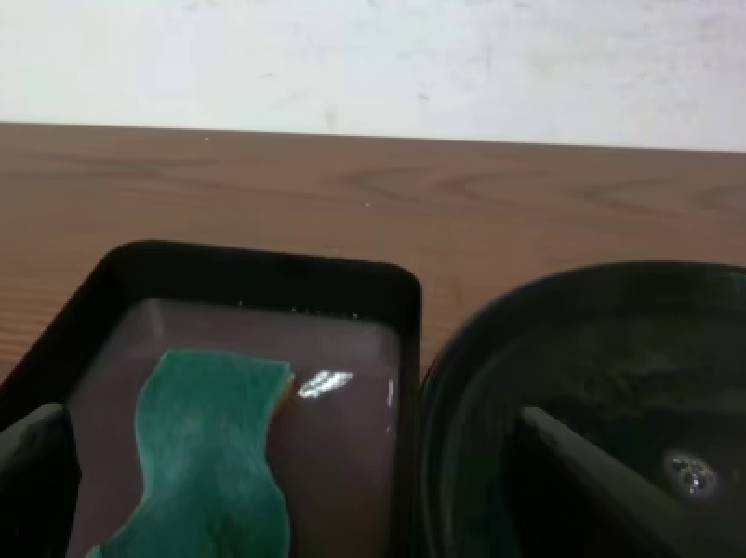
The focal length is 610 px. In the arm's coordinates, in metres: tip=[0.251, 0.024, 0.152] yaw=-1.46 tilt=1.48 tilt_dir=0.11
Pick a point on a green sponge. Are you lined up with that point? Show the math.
Green sponge: at (209, 514)
Going straight down, the gripper lands: below the picture
Error right in the picture ~ -0.032 m
Error up in the picture ~ 0.077 m
Picture right, in the arm's axes = (cos(yaw), sin(yaw)) = (cos(-1.46), sin(-1.46)) = (0.111, -0.994)
Picture up, in the arm's axes = (-sin(yaw), cos(yaw)) = (0.994, 0.111)
Move = error right * picture right + error up * picture up = -0.032 * (0.111, -0.994) + 0.077 * (0.994, 0.111) = (0.073, 0.040) m
Goal = tip + move = (0.251, 0.024) + (0.073, 0.040) = (0.324, 0.064) m
Distance to move = sqrt(0.073**2 + 0.040**2) = 0.083 m
Lined up (within 0.02 m)? 0.083 >= 0.02, so no
